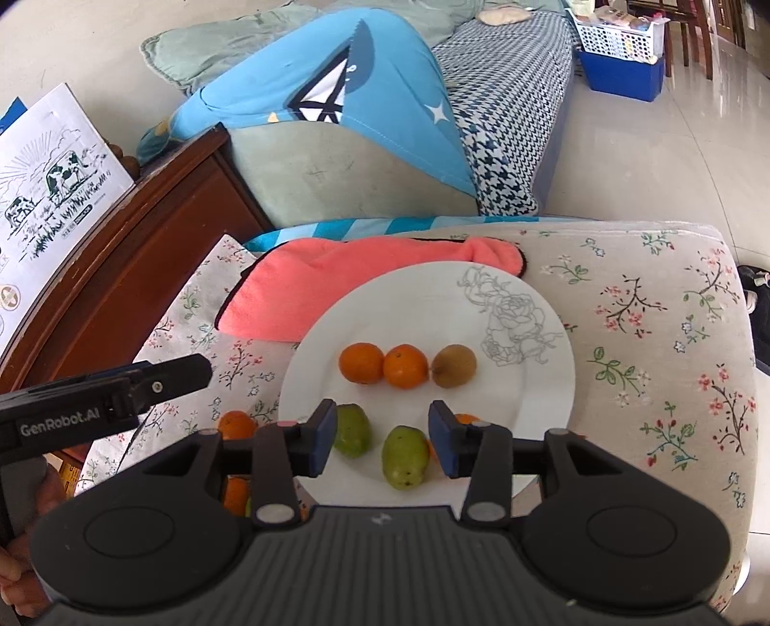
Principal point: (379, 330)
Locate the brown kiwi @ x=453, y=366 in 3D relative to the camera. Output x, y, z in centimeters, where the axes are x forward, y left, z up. [21.3, -4.4, -2.6]
